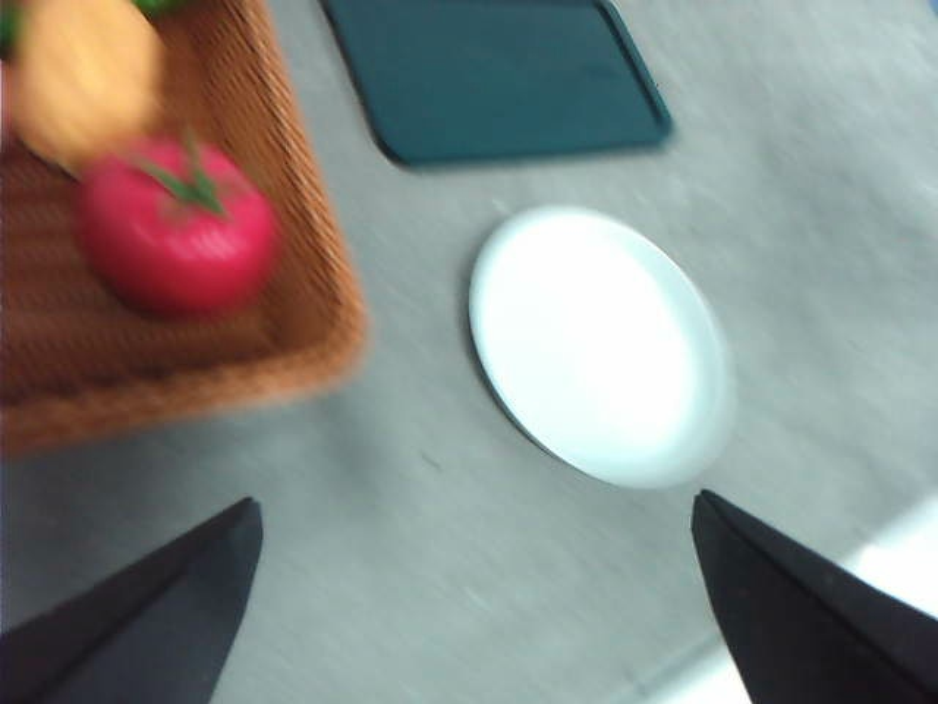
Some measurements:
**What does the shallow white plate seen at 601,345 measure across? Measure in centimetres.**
20.9 centimetres

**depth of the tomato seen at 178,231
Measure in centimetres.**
28.0 centimetres

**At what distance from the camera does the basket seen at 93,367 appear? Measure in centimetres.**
31.4 centimetres

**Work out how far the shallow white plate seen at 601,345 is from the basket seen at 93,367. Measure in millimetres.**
294 millimetres

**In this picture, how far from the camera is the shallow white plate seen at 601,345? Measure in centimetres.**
44.6 centimetres

